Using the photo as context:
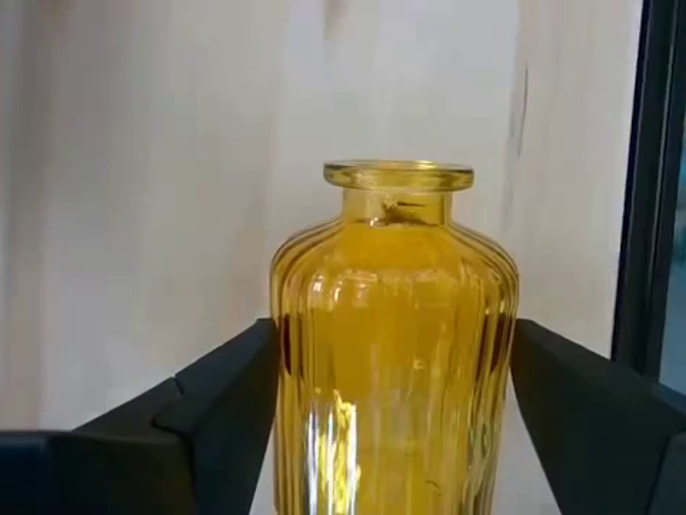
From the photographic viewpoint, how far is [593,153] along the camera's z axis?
0.587ft

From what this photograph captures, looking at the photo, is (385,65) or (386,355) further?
(385,65)

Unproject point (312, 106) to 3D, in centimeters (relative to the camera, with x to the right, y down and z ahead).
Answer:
(-1.1, -5.5, 16.8)

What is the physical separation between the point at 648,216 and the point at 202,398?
0.617 ft

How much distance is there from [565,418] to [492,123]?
0.12m

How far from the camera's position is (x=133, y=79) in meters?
0.16

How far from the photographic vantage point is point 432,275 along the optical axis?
0.09 m

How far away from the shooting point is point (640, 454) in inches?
2.48

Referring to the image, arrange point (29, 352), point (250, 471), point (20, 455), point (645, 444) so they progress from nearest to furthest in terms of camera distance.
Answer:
point (20, 455) → point (645, 444) → point (250, 471) → point (29, 352)

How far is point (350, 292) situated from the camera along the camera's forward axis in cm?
9.1

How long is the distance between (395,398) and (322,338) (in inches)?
0.75

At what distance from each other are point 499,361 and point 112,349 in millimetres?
133

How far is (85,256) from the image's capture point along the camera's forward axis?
163 mm

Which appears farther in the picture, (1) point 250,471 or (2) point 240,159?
(2) point 240,159

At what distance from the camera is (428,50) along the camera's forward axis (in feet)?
0.56

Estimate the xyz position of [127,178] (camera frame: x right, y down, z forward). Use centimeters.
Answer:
(-7.5, -2.8, 16.4)

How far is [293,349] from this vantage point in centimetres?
9.8
